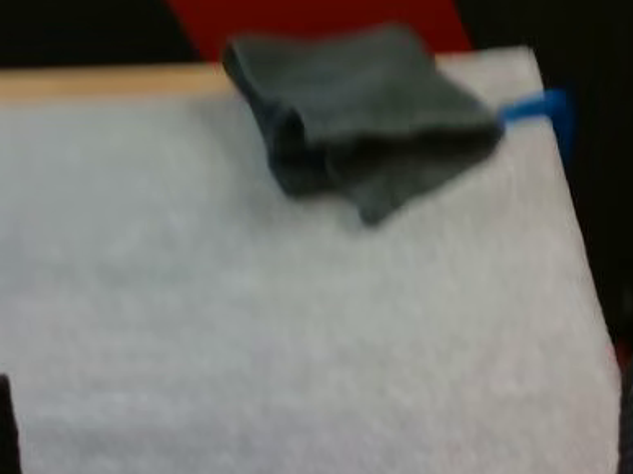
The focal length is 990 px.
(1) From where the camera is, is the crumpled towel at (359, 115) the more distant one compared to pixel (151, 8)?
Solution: No.
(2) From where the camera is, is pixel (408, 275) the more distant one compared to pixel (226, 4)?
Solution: No.
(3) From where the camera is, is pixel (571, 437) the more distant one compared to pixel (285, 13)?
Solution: No.
